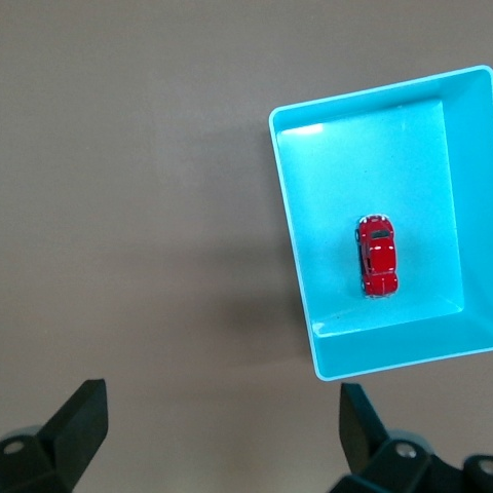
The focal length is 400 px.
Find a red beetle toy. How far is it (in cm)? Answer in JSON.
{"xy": [376, 256], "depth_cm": 51.2}
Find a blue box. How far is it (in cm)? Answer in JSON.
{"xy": [482, 205], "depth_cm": 47.2}
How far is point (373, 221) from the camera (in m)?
0.526
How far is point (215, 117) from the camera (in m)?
0.524
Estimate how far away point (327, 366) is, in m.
0.483
